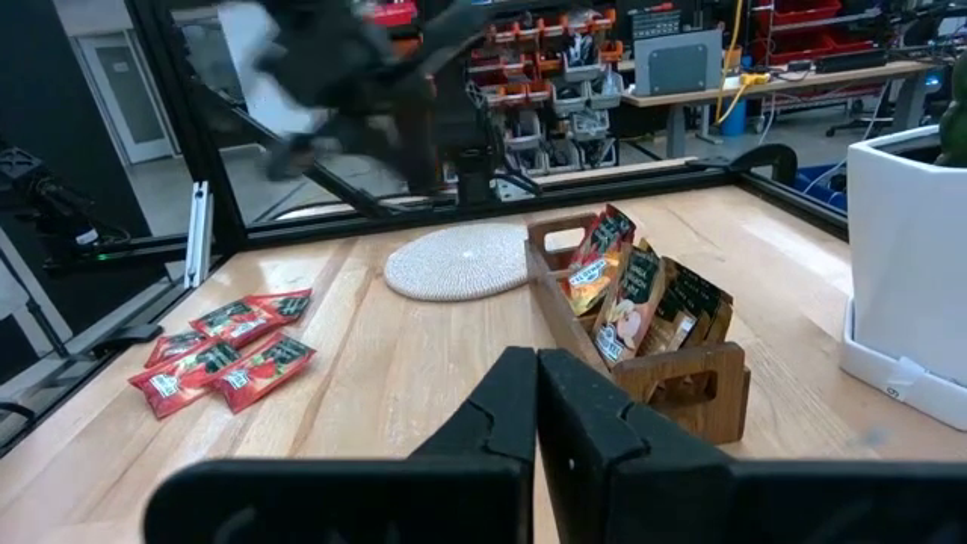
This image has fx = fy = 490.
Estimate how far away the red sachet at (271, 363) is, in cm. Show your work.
Physical size ≈ 7.0 cm
Edges: (225, 397), (300, 343)
Size in the image = √((300 − 225)² + (397 − 343)²) = 92 px
Depth = focal length × physical size ÷ size in the image = 490 × 7.0 ÷ 92 = 37.3 cm
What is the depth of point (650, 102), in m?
1.95
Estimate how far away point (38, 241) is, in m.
0.66
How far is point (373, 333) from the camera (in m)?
0.45
